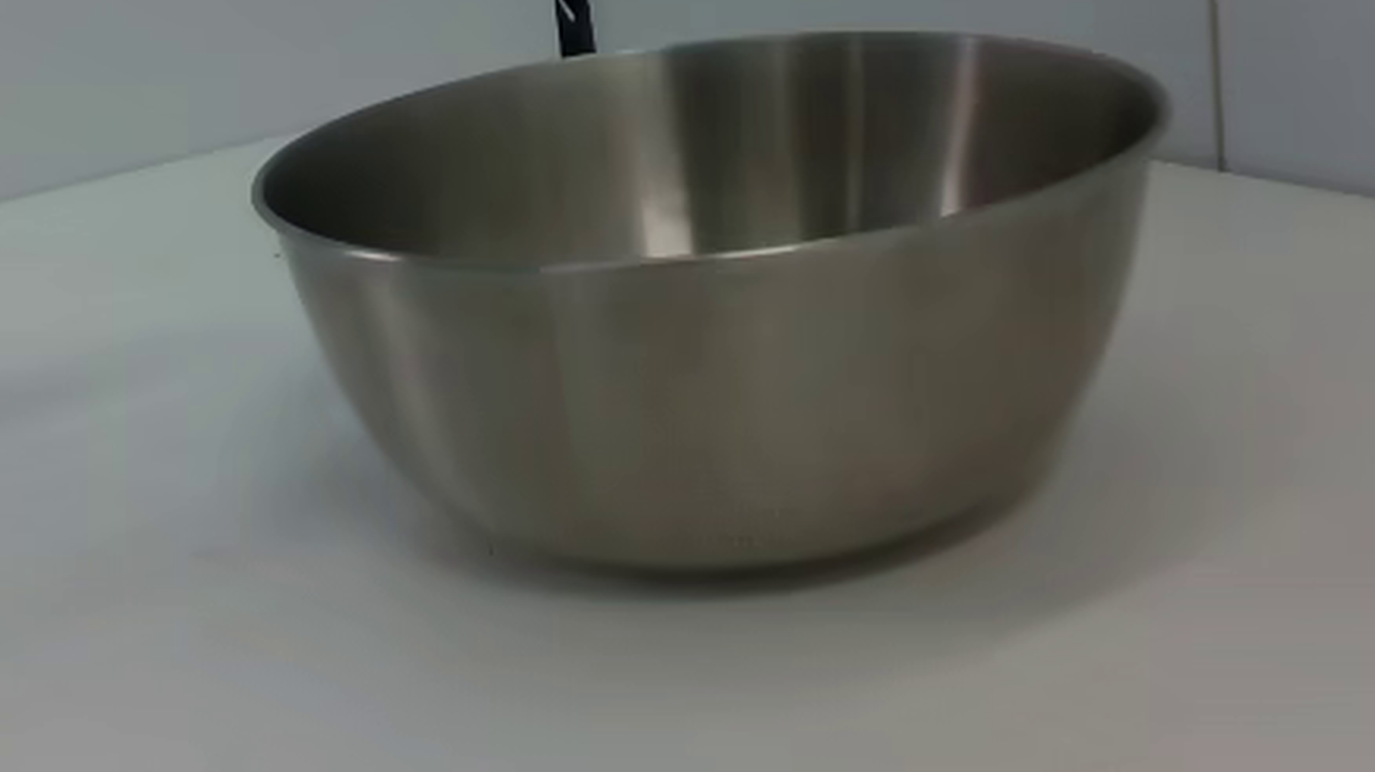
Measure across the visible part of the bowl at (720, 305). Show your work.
True size ≈ 19.0 cm
Edges: (317, 339), (1127, 271)
Size in pixels = √((1127 - 317)² + (339 - 271)²) = 813 px
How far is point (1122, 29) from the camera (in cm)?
72.9
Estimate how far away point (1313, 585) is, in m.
0.407
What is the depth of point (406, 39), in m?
1.072
